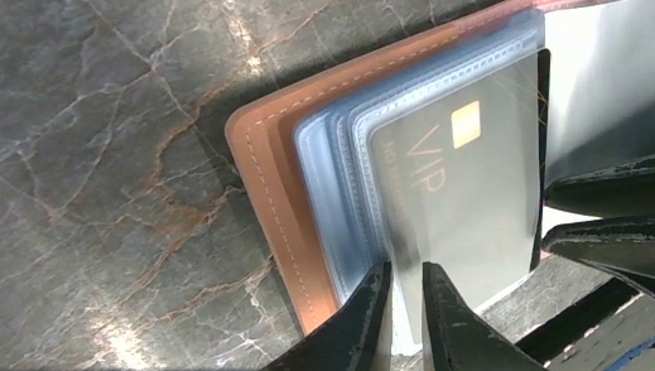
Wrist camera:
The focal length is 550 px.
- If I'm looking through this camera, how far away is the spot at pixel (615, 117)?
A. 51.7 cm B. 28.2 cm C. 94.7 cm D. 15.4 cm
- D
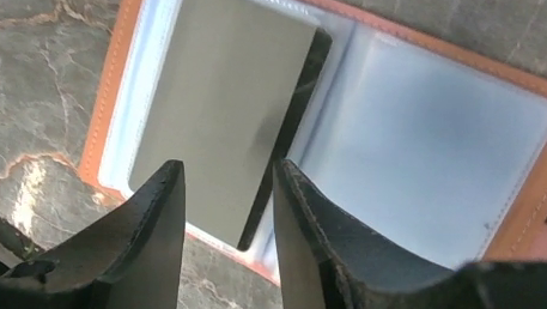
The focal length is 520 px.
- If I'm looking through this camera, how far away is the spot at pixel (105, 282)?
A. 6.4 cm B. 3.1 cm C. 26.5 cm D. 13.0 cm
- A
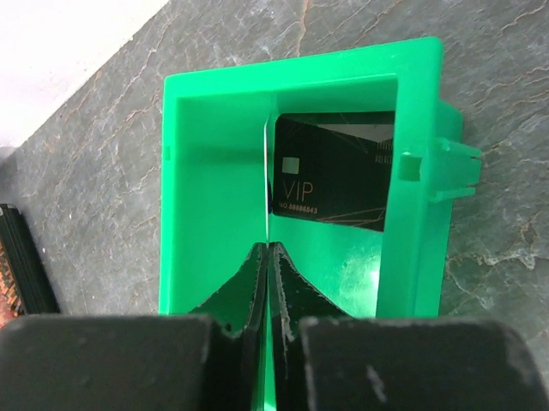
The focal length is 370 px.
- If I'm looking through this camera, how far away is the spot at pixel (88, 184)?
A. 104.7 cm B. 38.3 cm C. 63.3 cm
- B
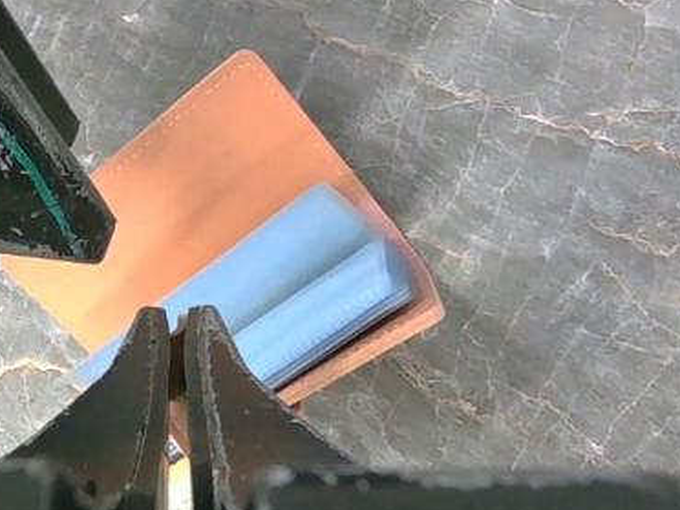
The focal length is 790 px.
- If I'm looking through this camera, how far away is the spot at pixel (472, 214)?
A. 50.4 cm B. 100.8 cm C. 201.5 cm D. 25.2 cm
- D
